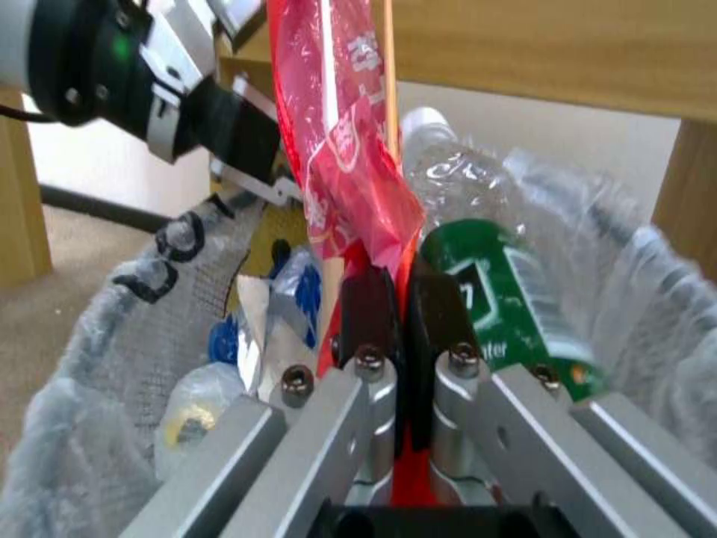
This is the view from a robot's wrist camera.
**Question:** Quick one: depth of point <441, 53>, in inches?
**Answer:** 11.5 inches

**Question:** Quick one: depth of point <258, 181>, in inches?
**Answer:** 7.6 inches

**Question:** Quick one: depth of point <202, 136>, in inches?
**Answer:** 7.0 inches

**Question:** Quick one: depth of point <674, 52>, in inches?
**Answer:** 9.9 inches

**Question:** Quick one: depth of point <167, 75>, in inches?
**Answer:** 6.3 inches

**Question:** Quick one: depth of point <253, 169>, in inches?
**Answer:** 7.3 inches

